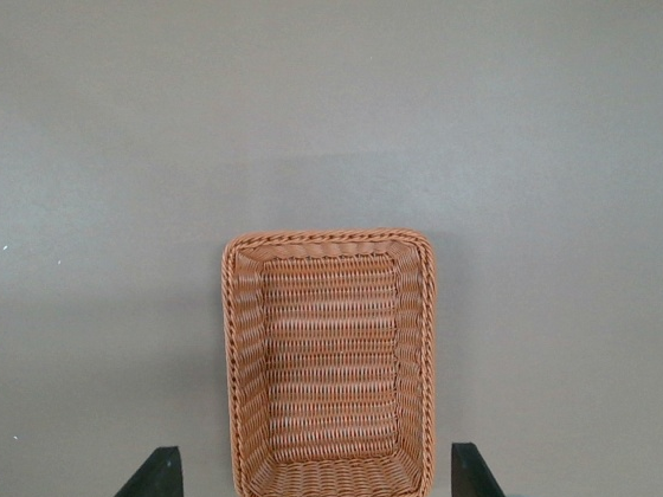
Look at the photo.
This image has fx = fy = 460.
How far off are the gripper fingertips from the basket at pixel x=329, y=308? 41.6 centimeters
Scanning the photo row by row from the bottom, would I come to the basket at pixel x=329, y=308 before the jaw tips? no
